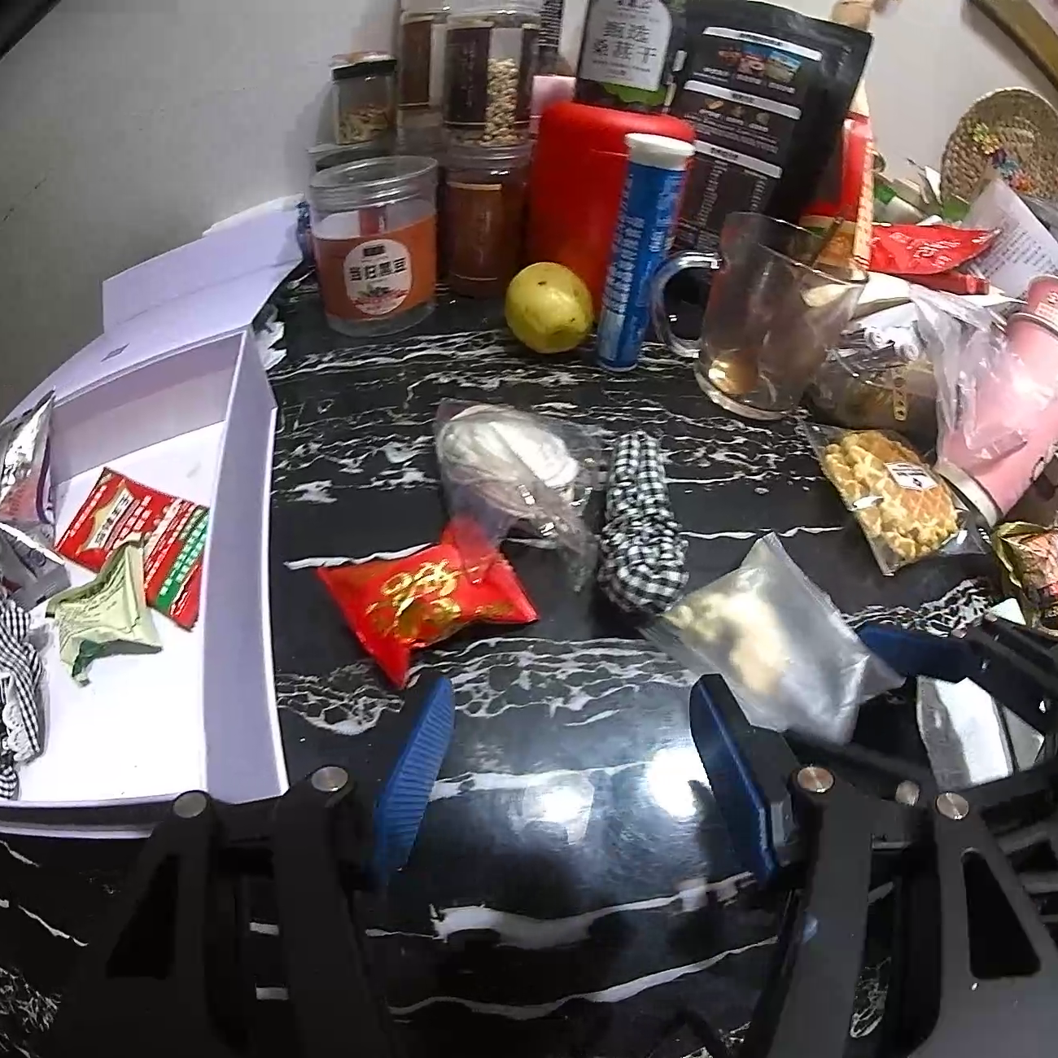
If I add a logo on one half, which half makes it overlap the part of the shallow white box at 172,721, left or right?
left
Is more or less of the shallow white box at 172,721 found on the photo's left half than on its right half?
more
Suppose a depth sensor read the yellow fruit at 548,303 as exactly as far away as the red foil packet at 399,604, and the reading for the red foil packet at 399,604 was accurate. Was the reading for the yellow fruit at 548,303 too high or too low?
too low
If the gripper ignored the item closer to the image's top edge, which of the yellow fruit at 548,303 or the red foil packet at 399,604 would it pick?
the red foil packet
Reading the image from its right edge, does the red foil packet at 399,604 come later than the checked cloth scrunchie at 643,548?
yes
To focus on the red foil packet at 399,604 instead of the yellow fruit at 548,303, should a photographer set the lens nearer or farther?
nearer
